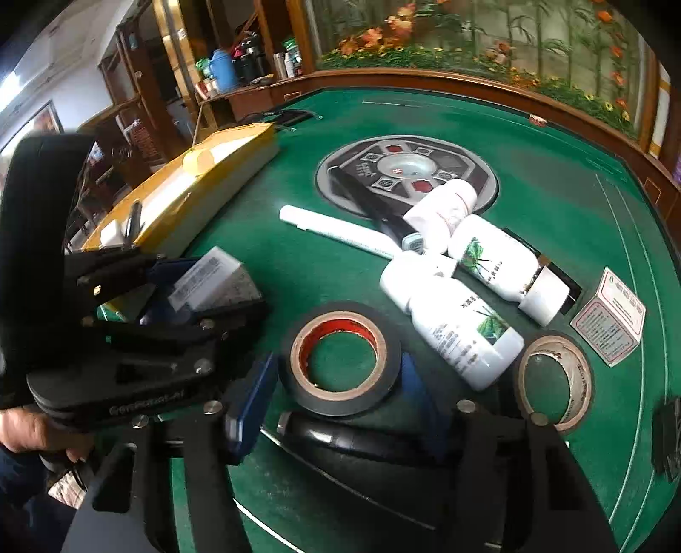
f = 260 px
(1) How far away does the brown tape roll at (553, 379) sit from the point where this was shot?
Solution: roughly 4.1 in
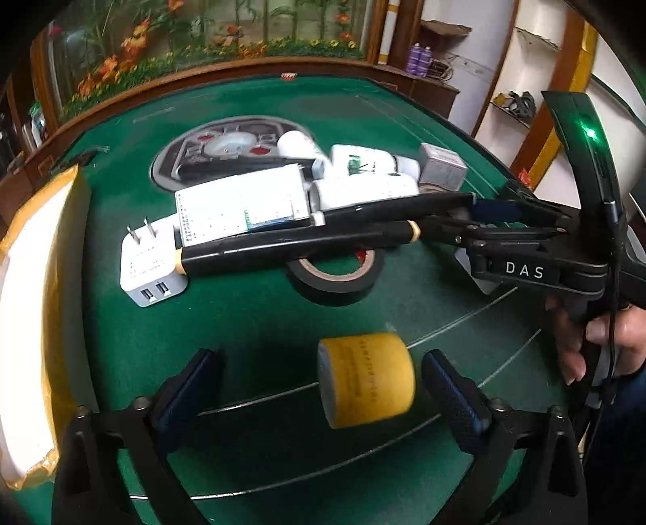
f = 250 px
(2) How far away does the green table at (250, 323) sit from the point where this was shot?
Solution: roughly 5.2 in
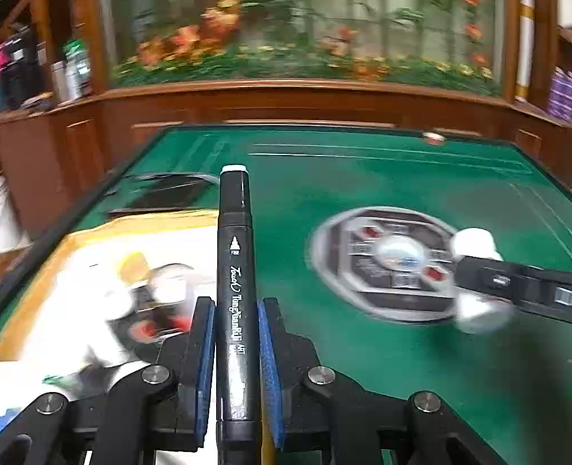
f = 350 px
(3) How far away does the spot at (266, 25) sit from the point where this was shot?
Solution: roughly 45.9 in
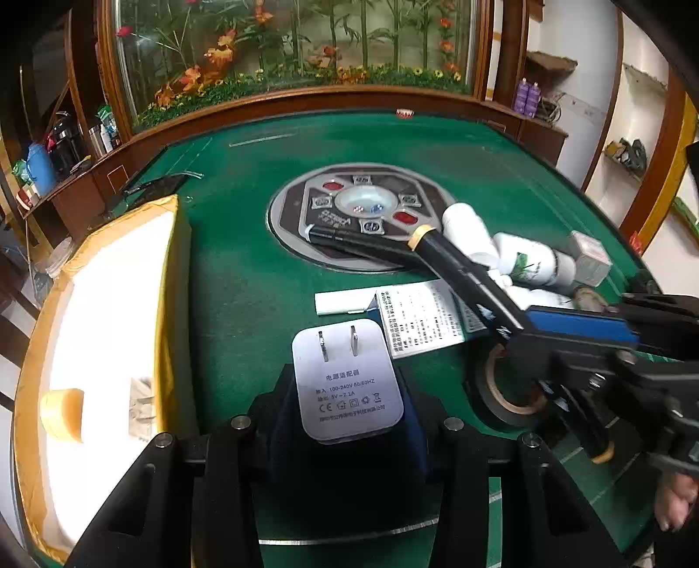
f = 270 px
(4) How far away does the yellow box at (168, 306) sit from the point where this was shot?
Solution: roughly 4.9 in
